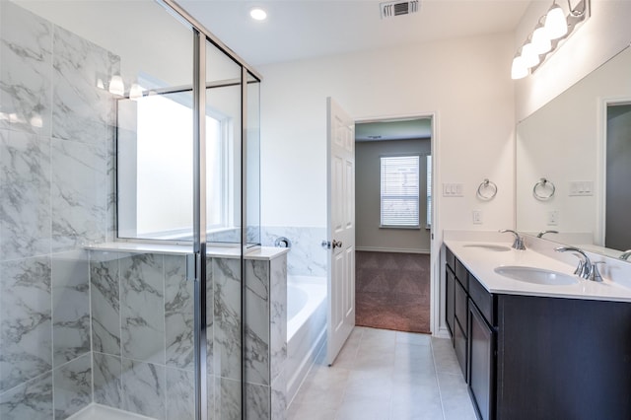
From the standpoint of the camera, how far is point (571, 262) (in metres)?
1.81

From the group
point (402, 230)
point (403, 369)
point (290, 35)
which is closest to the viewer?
point (403, 369)

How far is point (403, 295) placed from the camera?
13.0 ft

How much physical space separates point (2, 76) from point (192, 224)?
1018 millimetres

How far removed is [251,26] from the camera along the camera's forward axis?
2.53 meters

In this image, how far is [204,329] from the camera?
149 centimetres

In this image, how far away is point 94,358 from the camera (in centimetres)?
175

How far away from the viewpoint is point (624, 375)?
122 cm

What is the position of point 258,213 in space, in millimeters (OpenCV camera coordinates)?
(-375, 23, 2049)

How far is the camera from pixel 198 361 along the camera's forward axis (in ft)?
4.89

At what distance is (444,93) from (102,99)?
8.50 feet

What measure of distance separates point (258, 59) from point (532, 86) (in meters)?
2.41

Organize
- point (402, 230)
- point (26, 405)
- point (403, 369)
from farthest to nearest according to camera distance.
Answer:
1. point (402, 230)
2. point (403, 369)
3. point (26, 405)

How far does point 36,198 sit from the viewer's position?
4.94 feet

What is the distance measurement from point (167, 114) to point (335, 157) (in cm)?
119

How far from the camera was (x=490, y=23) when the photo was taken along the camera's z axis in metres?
2.49

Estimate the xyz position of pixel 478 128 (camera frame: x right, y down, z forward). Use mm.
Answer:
(1416, -706, 2688)

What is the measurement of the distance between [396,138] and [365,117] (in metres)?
3.77

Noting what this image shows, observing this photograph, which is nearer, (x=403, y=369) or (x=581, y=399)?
(x=581, y=399)

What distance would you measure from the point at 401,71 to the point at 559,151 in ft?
4.77

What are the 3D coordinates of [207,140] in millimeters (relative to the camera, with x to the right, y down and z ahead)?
(-515, -332, 1479)

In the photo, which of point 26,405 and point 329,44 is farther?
point 329,44
